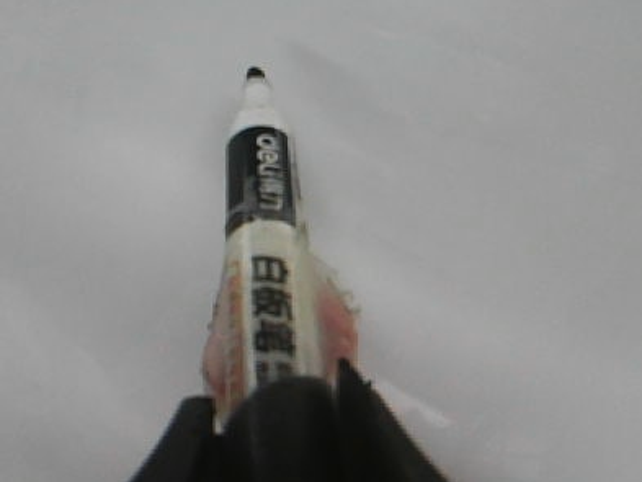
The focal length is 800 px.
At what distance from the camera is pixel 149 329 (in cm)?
27.8

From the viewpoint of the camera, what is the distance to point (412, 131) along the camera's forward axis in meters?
0.219

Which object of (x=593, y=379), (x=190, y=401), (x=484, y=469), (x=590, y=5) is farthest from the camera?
(x=484, y=469)

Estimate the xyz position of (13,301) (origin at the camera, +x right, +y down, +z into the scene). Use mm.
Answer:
(-117, 23, 300)

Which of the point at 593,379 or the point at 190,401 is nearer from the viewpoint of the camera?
the point at 190,401

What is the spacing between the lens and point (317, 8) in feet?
0.717

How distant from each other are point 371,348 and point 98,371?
111mm

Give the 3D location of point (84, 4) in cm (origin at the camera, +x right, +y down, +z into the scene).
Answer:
(-7.3, -7.3, 24.3)

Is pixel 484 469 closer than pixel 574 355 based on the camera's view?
No

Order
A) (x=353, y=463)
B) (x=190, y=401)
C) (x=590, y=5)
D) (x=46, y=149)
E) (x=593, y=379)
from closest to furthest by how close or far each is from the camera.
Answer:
(x=353, y=463) < (x=190, y=401) < (x=590, y=5) < (x=593, y=379) < (x=46, y=149)

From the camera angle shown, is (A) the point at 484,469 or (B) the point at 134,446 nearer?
(A) the point at 484,469

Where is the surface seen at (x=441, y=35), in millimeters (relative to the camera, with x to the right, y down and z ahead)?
(31, -53, 209)

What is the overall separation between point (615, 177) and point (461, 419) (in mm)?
83

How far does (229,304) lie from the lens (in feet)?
0.425

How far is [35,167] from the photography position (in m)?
0.273

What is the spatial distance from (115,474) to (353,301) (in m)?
0.137

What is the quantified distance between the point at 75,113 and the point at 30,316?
0.087m

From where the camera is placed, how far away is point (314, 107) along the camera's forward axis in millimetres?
227

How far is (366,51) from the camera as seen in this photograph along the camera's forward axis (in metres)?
0.217

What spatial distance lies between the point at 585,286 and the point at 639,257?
0.015m

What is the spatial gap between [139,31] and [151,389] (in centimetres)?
12.6

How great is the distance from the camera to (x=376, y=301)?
238 millimetres

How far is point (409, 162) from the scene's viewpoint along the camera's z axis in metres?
0.222
